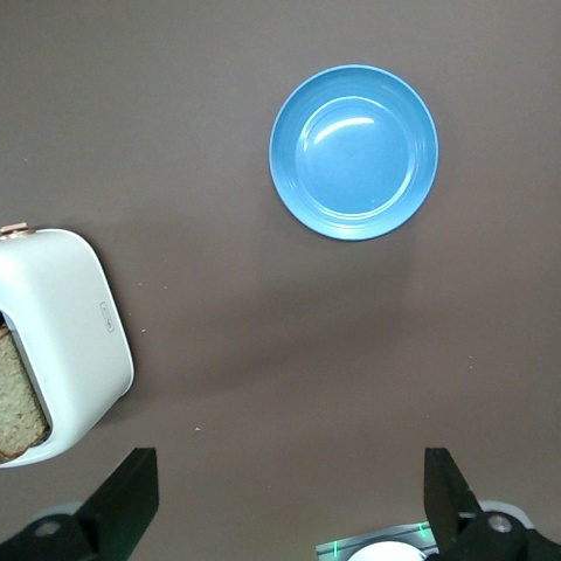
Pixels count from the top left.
Q1. Which half of the frame is the worse place to drop a tool that must not touch the toaster, left or right?
A1. left

Q2. Quick one, camera's view: which side of the toaster is closer to the gripper, left or right?
A2. right

